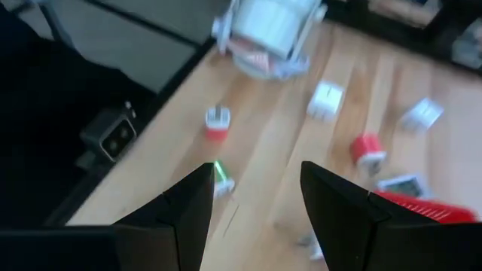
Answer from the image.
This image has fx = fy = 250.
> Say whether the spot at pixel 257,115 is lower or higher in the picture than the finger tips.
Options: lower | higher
higher
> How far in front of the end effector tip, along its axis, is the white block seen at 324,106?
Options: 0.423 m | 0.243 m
0.243 m
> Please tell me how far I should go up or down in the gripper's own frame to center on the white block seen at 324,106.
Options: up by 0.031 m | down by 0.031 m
down by 0.031 m
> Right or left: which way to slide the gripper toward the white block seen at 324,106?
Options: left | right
right
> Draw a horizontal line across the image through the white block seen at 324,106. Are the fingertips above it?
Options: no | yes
no
